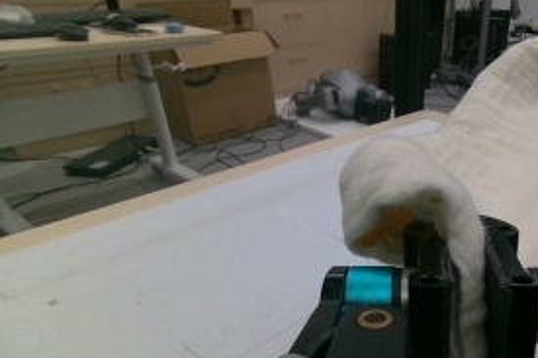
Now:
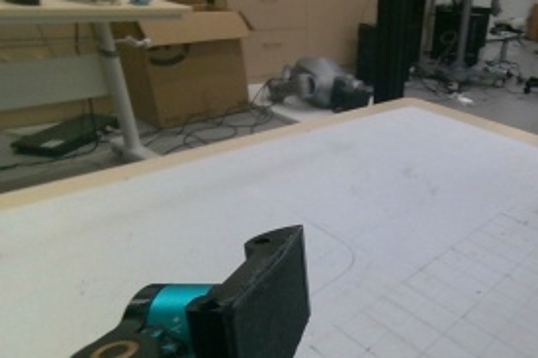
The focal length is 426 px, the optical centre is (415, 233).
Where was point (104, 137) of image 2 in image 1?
[145, 157]
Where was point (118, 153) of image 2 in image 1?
[157, 171]
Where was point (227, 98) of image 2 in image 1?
[256, 114]
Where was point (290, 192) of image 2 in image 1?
[314, 208]
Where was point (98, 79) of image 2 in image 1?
[139, 103]
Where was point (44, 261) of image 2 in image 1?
[107, 276]
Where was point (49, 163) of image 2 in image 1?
[97, 183]
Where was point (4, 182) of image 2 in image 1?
[59, 203]
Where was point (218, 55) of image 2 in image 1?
[246, 74]
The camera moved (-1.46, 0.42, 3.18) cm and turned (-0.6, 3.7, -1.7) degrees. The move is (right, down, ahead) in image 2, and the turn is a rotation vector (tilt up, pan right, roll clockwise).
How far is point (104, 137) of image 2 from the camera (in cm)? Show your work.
Same point in image 1: (145, 157)
Lens distortion: small
With the camera's turn undone = (145, 157) rotated by (0.6, -3.7, 1.7) degrees = (107, 140)
Disparity in x = 107 - 104 = 3 px, too small to triangulate
Depth ≈ 191.2 cm
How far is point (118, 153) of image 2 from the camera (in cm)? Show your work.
Same point in image 1: (157, 171)
Lens distortion: small
With the camera's turn undone = (157, 171) rotated by (0.6, -3.7, 1.7) degrees = (119, 155)
Disparity in y = 155 - 153 = 2 px, too small to triangulate
Depth ≈ 183.1 cm
